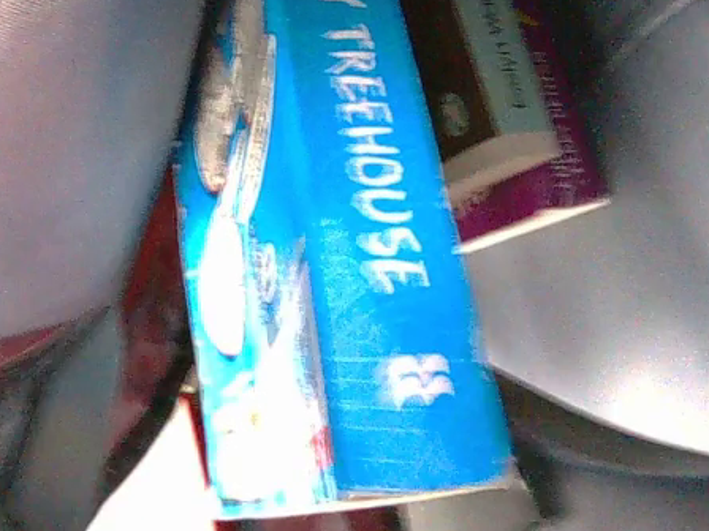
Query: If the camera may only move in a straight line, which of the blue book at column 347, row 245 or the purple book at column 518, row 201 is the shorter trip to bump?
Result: the blue book
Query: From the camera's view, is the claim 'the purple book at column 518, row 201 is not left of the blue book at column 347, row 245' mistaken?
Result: no
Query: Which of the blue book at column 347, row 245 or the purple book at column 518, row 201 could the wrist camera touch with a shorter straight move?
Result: the blue book
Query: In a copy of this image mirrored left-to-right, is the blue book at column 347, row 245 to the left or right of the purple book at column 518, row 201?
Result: right
